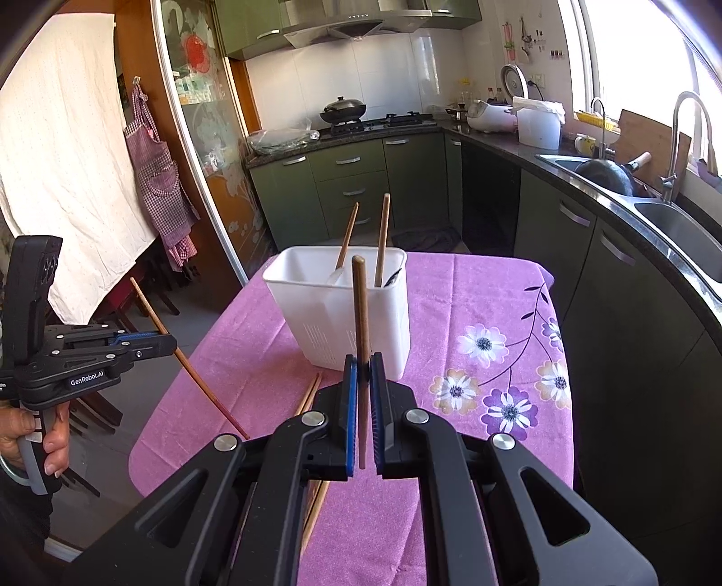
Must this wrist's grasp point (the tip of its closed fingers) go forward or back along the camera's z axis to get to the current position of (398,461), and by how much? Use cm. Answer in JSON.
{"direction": "back", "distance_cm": 6.5}

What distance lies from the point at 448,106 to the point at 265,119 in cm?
146.1

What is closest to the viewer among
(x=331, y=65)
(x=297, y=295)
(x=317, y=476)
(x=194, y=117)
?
(x=317, y=476)

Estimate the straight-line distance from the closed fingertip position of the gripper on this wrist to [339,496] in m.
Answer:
0.21

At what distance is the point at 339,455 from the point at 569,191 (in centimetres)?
84.0

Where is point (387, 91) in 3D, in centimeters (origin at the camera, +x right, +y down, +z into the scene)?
(23.0, -160.4, 172.2)

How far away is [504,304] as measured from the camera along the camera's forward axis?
0.40 meters

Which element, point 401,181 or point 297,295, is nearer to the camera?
point 297,295

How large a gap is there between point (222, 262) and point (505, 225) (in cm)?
142.9

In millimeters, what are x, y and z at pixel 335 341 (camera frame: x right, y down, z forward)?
(-26, 50, 312)

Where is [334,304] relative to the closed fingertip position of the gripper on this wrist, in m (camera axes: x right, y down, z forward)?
(-0.024, -0.029, 0.137)

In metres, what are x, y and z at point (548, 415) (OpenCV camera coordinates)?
(0.224, 0.140, 0.250)

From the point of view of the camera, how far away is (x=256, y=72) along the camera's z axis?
153.4 cm

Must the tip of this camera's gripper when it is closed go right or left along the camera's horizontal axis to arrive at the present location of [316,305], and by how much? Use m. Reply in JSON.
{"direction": "left", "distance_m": 0.043}

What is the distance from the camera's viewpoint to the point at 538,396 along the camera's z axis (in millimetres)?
274

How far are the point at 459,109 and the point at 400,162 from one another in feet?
2.16

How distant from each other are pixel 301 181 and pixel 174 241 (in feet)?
2.93

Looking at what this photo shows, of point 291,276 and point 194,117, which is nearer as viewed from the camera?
point 291,276

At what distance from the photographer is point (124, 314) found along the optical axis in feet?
4.37

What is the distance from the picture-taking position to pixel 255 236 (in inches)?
67.09

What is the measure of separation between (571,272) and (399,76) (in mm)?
1947

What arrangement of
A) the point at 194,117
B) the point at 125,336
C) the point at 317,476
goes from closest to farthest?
the point at 317,476 → the point at 125,336 → the point at 194,117

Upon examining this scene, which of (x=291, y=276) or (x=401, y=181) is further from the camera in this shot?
(x=401, y=181)

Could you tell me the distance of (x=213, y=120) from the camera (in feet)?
3.88

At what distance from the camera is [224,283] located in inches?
59.23

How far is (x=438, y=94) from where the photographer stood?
5.634 feet

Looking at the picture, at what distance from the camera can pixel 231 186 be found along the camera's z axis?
1.41 m
